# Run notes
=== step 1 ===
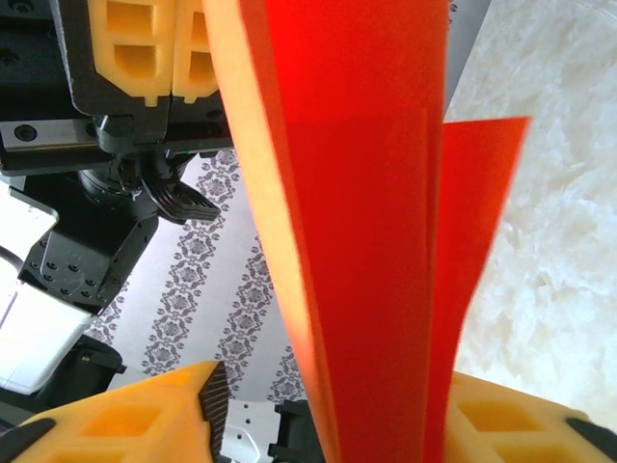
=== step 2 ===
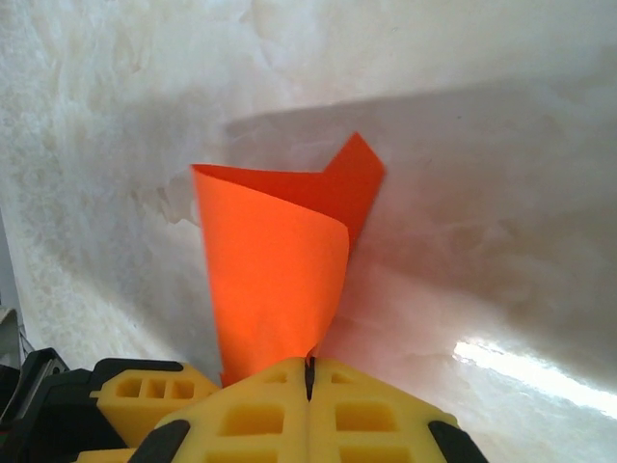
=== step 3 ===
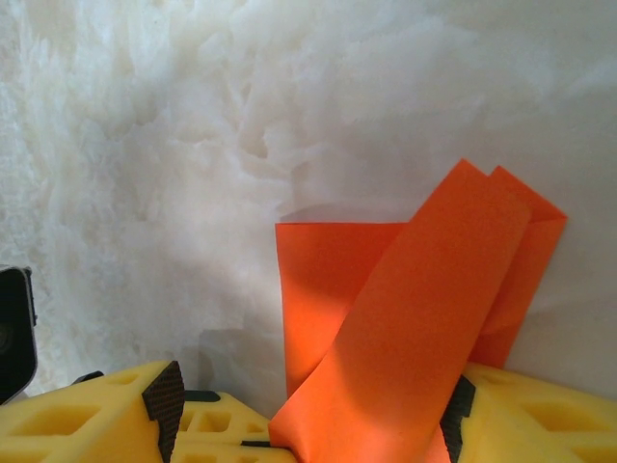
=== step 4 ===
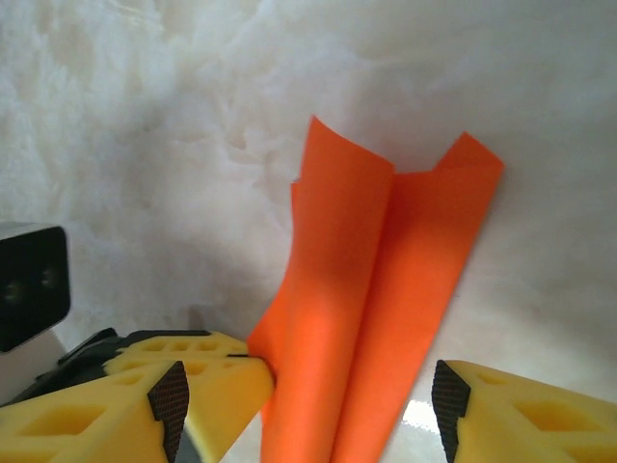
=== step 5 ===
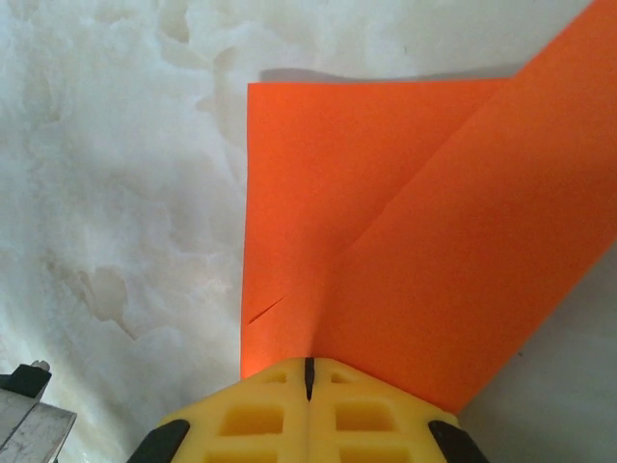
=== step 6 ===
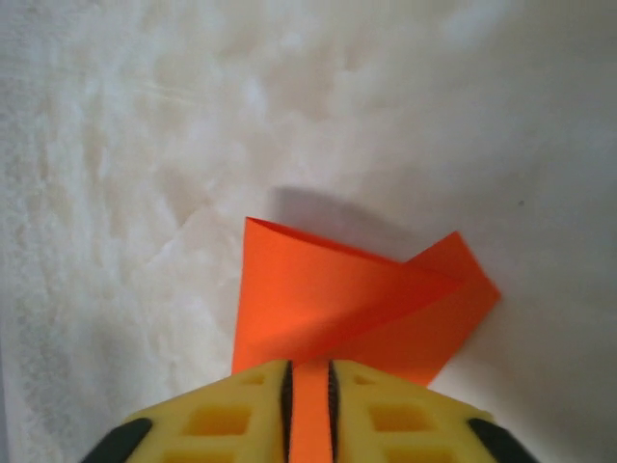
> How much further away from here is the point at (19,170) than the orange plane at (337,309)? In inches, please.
about 12.5 inches
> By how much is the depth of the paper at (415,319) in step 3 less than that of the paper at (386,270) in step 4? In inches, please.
1.7 inches
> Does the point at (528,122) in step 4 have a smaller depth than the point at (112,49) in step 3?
yes
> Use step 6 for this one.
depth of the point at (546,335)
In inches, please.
about 3.2 inches
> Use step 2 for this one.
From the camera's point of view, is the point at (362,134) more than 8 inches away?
no
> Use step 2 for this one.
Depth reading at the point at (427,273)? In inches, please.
about 4.5 inches
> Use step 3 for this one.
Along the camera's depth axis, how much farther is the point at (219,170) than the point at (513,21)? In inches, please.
about 2.6 inches
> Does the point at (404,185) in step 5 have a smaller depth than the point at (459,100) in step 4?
yes
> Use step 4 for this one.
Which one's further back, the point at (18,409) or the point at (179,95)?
the point at (179,95)
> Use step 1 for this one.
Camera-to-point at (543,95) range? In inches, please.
about 16.1 inches
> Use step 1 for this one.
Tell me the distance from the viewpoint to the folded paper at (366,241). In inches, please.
about 1.9 inches
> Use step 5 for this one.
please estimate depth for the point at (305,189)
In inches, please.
about 3.4 inches
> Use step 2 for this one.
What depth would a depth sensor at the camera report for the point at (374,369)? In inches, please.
about 5.3 inches
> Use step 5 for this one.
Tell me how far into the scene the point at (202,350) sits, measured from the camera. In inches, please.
about 4.9 inches
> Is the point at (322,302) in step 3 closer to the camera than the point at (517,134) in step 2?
no
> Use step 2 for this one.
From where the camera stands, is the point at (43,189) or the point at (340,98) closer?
the point at (340,98)
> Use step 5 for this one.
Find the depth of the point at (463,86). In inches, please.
about 2.5 inches
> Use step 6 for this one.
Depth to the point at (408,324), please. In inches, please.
about 3.8 inches
